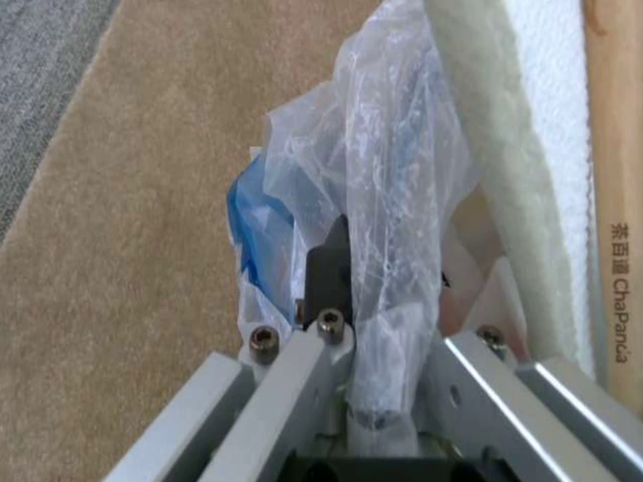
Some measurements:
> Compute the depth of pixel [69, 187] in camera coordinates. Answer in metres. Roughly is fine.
0.42 metres, roughly.
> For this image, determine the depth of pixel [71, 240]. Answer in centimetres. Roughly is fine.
Its depth is about 40 centimetres.
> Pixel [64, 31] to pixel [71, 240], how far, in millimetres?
Best guess: 261 millimetres.
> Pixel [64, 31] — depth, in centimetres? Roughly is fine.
Approximately 49 centimetres.
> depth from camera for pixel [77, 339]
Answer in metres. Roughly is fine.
It's roughly 0.37 metres from the lens.
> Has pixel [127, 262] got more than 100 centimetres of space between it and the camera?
No
